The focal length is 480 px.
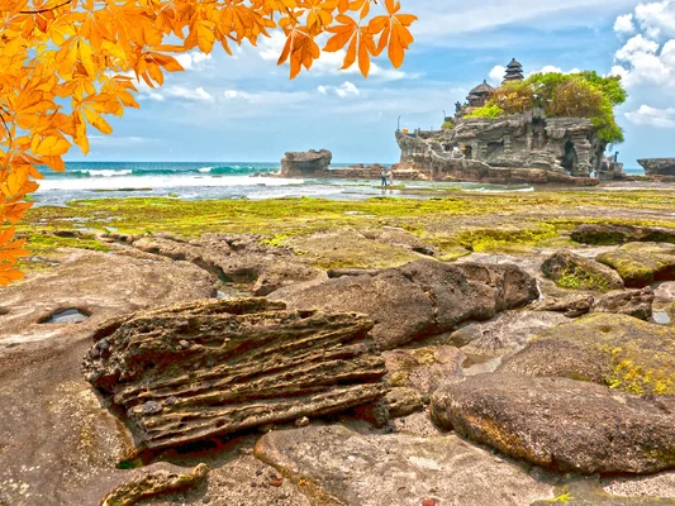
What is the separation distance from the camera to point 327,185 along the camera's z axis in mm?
69263

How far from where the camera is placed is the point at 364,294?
8.77 m

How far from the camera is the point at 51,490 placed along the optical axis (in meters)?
4.26

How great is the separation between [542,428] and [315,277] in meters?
7.98

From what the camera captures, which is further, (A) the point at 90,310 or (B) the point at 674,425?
(A) the point at 90,310

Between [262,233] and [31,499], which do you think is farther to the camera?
[262,233]

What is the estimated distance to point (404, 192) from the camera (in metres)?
48.7

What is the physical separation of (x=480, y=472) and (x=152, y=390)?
3.39 m

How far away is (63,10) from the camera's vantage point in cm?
144

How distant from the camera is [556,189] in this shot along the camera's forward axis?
55072 mm

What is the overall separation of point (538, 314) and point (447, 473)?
5.88m

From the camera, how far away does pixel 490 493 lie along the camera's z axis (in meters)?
4.15

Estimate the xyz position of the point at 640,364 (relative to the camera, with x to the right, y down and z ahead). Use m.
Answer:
(3.73, 1.38, 5.86)

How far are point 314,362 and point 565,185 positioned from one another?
63111 millimetres

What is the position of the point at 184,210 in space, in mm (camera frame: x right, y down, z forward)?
(-9097, -2522, 29039)

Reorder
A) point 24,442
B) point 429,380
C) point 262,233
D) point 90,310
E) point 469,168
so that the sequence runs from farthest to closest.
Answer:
1. point 469,168
2. point 262,233
3. point 90,310
4. point 429,380
5. point 24,442

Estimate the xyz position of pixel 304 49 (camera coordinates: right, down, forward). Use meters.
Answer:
(-0.10, -0.62, 1.49)

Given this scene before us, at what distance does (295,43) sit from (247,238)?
1639 centimetres

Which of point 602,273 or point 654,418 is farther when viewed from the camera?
point 602,273

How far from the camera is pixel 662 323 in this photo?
8.90m

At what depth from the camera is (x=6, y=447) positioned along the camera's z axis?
4.77 m

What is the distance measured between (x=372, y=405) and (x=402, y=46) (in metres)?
5.04

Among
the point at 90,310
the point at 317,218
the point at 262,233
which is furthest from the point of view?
the point at 317,218
